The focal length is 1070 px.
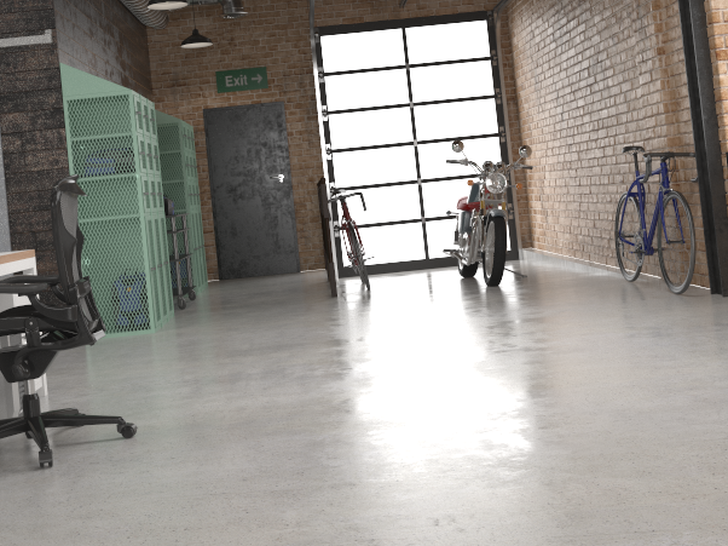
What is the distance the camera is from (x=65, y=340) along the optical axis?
13.7ft

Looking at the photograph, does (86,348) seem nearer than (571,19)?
Yes

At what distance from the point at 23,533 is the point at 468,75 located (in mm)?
10626

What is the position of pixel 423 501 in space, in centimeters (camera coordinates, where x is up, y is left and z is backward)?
(-65, -17, -316)

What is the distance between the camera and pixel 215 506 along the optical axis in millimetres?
3313

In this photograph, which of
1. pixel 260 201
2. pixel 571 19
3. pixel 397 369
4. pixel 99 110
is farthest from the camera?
pixel 260 201

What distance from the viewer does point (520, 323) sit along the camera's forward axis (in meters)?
6.65

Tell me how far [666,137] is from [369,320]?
2.51 m

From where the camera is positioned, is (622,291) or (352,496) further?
(622,291)

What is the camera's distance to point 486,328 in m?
6.58

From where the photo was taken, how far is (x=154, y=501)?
3432mm

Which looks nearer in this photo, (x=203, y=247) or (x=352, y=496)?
(x=352, y=496)

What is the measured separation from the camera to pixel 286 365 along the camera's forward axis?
19.5ft

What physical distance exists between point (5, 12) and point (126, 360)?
9.79ft

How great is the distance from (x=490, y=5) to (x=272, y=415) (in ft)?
31.2

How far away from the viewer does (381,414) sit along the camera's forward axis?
4.40 metres

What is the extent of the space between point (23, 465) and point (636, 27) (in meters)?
5.78

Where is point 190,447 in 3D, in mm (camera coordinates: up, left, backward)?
(-657, 661, -4147)

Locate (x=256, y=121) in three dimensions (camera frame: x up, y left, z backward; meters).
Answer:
(1.84, 1.31, -12.94)

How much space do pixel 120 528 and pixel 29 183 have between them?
17.4 ft

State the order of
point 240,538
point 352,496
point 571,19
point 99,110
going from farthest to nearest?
point 571,19, point 99,110, point 352,496, point 240,538

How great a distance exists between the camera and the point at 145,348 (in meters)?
7.26

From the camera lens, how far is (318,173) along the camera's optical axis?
13073 mm
